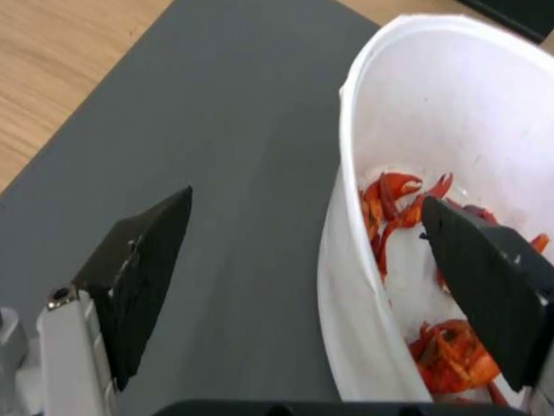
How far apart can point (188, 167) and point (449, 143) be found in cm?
20.0

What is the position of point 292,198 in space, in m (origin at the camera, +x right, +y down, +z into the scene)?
(0.012, -0.005, 0.230)

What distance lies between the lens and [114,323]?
3.13 inches

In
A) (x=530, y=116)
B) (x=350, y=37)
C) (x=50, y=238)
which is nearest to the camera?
(x=50, y=238)

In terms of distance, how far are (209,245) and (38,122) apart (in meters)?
0.14

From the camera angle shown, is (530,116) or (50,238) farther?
(530,116)

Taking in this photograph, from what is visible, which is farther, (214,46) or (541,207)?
(214,46)

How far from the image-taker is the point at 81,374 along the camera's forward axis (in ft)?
0.20

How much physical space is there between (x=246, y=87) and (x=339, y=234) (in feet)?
0.58

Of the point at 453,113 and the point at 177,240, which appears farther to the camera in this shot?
the point at 453,113

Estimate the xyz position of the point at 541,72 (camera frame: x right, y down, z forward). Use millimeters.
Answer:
(183, -70, 201)

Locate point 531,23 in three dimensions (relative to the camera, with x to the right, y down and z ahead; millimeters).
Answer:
(377, -204, 432)

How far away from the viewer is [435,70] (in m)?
0.20

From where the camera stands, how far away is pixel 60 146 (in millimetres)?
203

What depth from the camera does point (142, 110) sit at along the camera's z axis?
23.2cm

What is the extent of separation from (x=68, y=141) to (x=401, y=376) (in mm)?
226

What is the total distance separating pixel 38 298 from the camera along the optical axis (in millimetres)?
165

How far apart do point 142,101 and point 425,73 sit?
20.9cm

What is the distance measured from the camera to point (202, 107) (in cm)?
24.7

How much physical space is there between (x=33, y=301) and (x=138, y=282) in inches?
4.63

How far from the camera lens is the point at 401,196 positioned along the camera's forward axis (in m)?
0.22

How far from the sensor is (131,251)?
0.09 metres

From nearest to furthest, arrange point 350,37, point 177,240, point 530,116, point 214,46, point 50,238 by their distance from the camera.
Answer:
point 177,240 → point 50,238 → point 530,116 → point 214,46 → point 350,37
